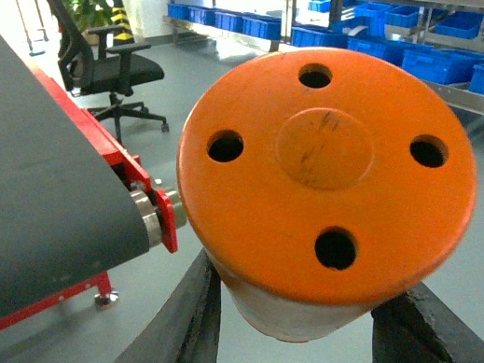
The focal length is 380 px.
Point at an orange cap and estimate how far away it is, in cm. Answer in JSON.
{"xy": [324, 180], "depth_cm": 6.3}
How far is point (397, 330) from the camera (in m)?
0.077
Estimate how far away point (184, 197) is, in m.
0.065
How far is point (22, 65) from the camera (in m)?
1.000
